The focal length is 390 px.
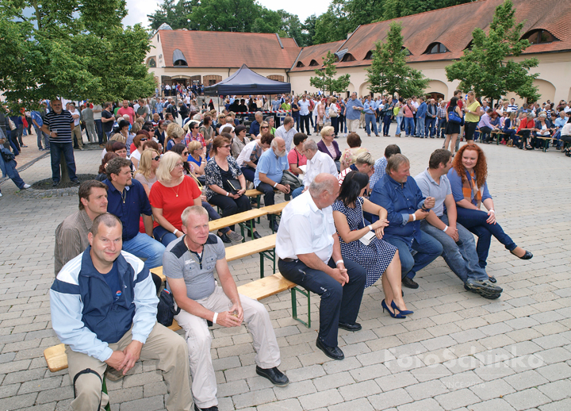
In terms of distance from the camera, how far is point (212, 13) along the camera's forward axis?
6238 cm

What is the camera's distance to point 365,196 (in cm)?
544

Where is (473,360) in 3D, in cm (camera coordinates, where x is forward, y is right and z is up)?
(356, 172, -142)

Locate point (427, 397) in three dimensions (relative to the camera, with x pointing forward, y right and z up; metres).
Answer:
(3.13, 1.14, -1.54)

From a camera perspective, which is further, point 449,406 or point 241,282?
point 241,282

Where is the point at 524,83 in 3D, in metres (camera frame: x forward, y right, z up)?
(16.97, 10.40, 5.30)

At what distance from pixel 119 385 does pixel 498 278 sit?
462 centimetres

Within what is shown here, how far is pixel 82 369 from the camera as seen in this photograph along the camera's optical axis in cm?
268

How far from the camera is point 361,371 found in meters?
3.45

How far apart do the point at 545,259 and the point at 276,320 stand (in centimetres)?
406

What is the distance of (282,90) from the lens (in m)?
17.3

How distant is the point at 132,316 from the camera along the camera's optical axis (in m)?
3.05

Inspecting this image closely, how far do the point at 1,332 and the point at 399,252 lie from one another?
14.2ft

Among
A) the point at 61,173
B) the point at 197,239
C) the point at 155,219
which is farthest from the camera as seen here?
the point at 61,173

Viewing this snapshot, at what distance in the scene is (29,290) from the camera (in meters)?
4.84

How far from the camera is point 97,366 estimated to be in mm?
2732

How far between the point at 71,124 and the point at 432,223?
8.87 meters

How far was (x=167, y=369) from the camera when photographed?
2.88 metres

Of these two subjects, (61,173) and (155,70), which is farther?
(155,70)

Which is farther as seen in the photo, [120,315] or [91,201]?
[91,201]

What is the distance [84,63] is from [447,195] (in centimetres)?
893

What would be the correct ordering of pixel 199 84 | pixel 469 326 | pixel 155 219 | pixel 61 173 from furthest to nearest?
pixel 199 84, pixel 61 173, pixel 155 219, pixel 469 326

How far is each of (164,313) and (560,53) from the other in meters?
27.9
